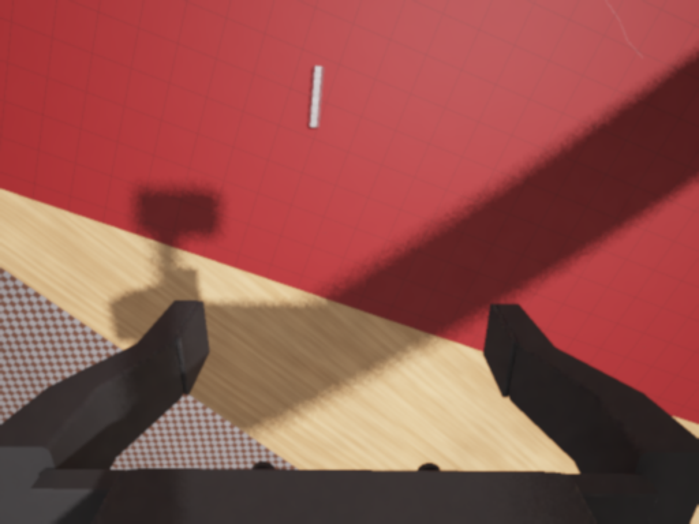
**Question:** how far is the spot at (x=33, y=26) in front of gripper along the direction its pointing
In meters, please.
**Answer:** 0.113 meters ahead.

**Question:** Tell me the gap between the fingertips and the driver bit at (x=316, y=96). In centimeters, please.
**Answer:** Around 13.1 centimeters to the driver bit at (x=316, y=96).

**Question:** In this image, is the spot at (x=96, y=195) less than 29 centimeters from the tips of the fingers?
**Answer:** yes

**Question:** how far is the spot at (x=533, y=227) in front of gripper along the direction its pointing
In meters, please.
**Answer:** Something like 0.111 meters.

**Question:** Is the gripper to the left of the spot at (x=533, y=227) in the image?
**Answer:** yes

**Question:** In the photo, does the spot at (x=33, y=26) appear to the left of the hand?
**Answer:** yes

